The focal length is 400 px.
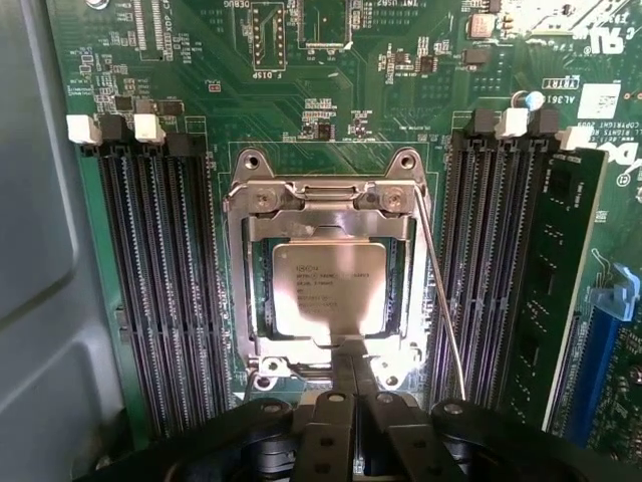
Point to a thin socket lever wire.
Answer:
(441, 291)

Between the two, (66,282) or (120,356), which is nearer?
(66,282)

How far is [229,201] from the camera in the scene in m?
0.143

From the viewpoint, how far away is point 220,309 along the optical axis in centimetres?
16.1

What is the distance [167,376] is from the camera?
6.69 inches

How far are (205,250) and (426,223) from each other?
0.084 metres

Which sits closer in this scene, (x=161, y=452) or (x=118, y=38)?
(x=161, y=452)

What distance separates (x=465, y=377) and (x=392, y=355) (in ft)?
0.116

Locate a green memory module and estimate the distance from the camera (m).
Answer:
[547, 291], 0.139 m

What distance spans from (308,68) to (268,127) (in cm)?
2.4

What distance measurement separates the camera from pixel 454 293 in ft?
0.519

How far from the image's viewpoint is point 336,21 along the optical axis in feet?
0.421

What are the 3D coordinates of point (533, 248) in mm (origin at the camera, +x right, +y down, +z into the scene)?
(80, 1, 147)

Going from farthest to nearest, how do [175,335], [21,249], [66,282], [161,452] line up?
[175,335] > [66,282] > [21,249] > [161,452]

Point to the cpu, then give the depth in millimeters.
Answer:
[330,286], 151 millimeters

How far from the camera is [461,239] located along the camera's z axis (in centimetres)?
15.1

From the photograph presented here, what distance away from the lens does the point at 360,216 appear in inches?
5.61

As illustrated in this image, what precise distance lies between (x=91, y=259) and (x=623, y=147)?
0.204 m

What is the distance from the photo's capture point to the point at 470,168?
142 mm

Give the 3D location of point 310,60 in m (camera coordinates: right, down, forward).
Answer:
(-0.003, -0.062, 0.132)
